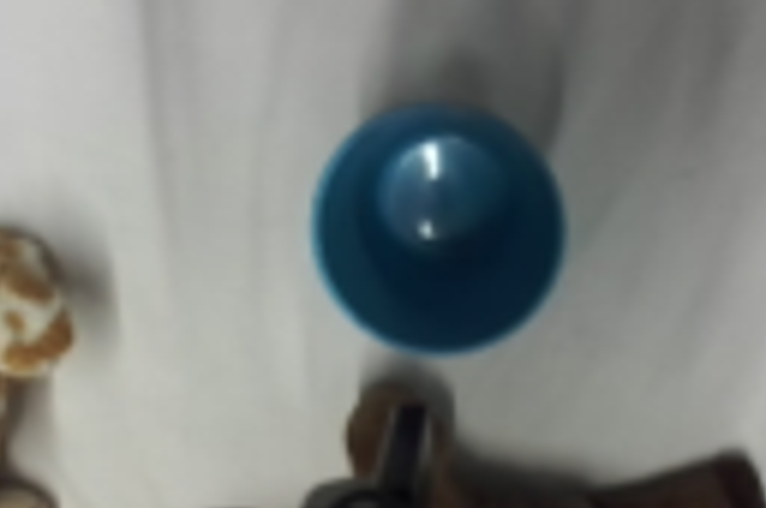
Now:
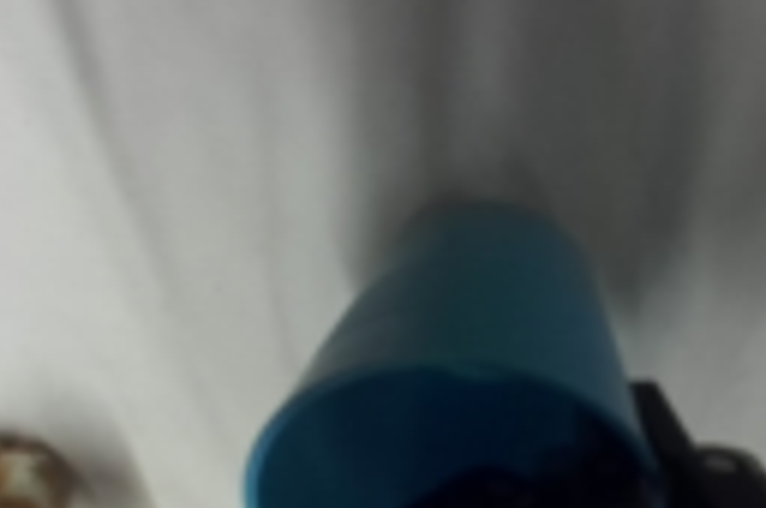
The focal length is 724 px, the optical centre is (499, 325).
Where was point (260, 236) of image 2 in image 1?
[258, 117]
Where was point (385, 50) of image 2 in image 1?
[376, 13]
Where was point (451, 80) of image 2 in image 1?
[415, 43]
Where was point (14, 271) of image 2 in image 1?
[60, 103]
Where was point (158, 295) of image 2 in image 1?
[170, 145]
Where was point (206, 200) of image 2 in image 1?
[225, 83]
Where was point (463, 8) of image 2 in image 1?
out of view
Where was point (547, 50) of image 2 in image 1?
[480, 39]
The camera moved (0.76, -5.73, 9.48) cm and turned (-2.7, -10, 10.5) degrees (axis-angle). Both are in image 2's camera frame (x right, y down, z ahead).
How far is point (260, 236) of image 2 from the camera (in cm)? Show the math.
Same point in image 1: (258, 117)
Lens distortion: small
Without the rotation = (258, 117) rotated by (2.7, 10, -10.5) degrees = (354, 125)
Parallax in y = 125 - 236 = -111 px
Pixels from centre = 125 - 325 = -200 px
Depth = (focal length * move down - pixels from centre * move ahead) / parallax = (724 * (-5.73) - (-200) * 9.48) / (-111) = (-4148.52 - (-1896)) / (-111) = -2252.52 / (-111) = 20.3 cm
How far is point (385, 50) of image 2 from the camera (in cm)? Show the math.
Same point in image 1: (376, 13)
Lens distortion: small
Without the rotation = (376, 13) rotated by (2.7, 10, -10.5) degrees = (444, -5)
Parallax in x = 444 - 385 = 59 px
Pixels from centre = 444 - 499 = -55 px
Depth = (focal length * move right - pixels from centre * move ahead) / parallax = (724 * 0.76 - (-55) * 9.48) / 59 = (550.24 - (-521.4)) / 59 = 1071.64 / 59 = 18.2 cm
